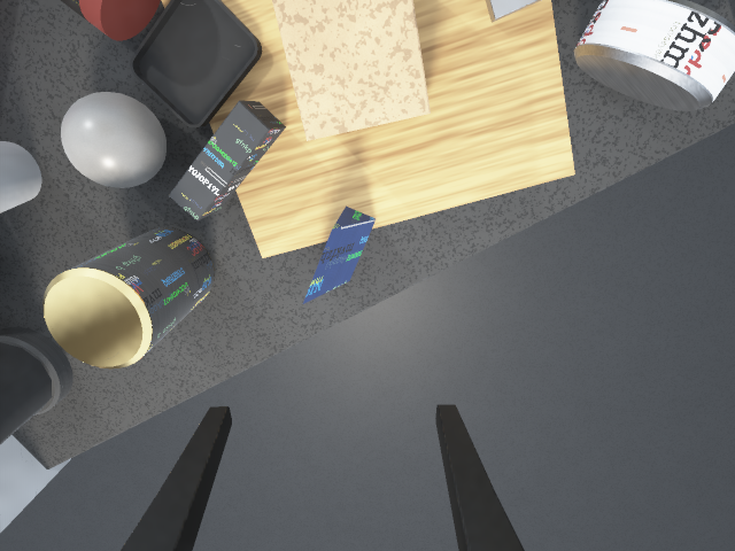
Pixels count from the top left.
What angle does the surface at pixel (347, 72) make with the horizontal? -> 0°.
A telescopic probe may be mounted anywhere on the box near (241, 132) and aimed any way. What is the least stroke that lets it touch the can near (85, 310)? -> 3.4 cm.
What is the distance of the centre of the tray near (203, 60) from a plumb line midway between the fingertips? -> 18.5 cm.
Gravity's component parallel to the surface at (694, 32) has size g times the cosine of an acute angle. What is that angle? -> 85°.
